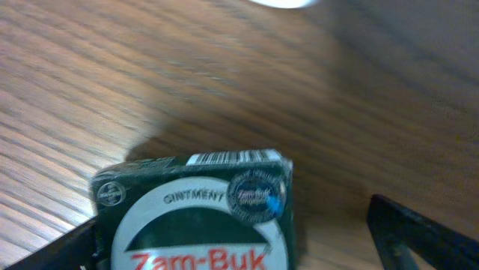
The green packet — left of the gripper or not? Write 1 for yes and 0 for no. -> 1
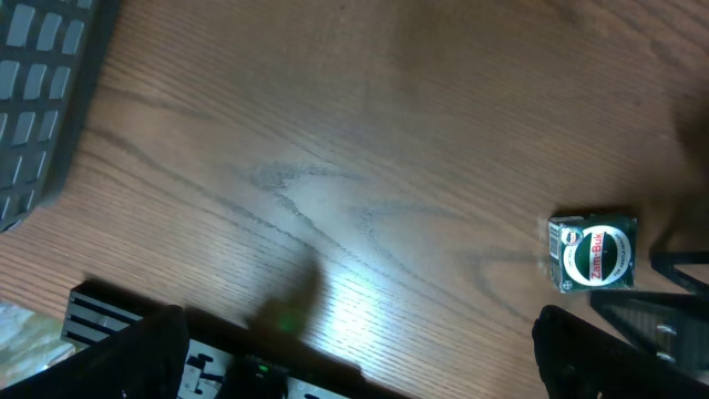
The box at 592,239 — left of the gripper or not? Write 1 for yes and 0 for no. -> 0
